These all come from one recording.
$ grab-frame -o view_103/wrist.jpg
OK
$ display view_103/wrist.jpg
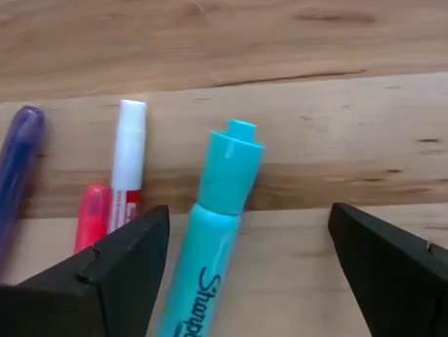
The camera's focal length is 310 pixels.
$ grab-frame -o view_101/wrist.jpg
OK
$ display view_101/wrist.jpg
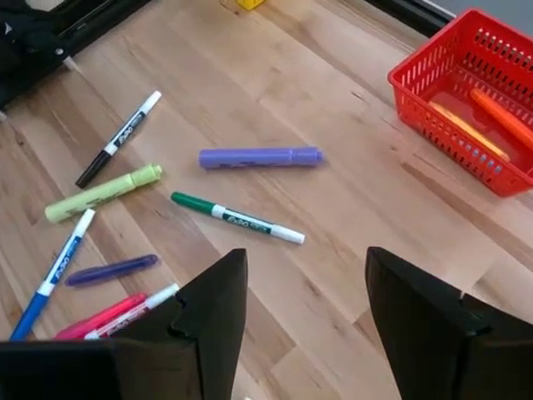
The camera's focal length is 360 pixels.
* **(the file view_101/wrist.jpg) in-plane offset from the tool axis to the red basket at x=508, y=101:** Right by 8.4 inches / up by 0.9 inches
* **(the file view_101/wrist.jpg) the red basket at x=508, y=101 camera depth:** 13.5 inches
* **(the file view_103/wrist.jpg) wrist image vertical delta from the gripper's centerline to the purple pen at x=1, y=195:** Up by 0.2 inches
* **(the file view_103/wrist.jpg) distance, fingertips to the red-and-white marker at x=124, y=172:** 1.9 inches
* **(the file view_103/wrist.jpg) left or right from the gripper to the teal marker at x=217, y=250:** Left
